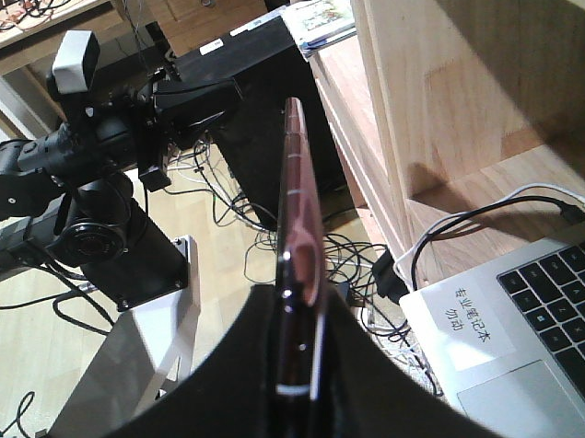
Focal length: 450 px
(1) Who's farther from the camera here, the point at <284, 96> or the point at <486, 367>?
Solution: The point at <284, 96>
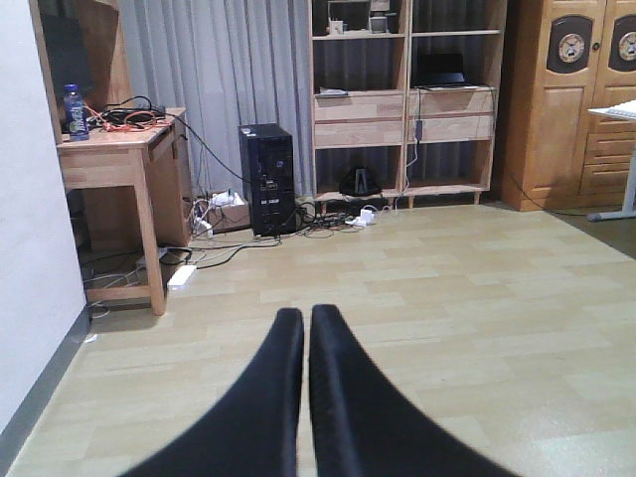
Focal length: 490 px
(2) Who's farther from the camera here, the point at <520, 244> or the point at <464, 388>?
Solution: The point at <520, 244>
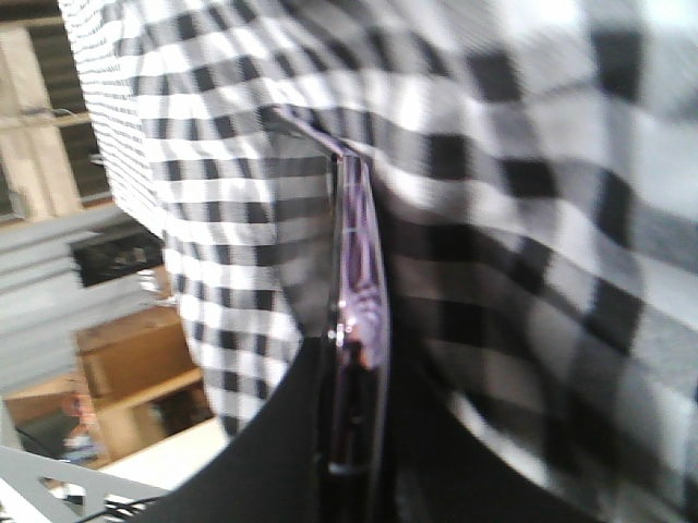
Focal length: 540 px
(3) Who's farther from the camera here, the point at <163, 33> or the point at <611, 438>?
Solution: The point at <163, 33>
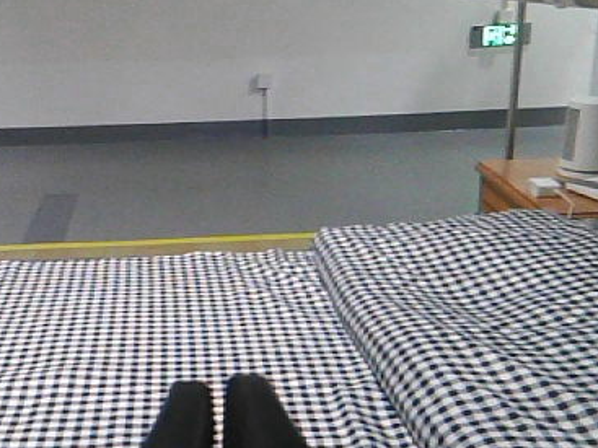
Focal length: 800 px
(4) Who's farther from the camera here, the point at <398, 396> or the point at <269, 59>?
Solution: The point at <269, 59>
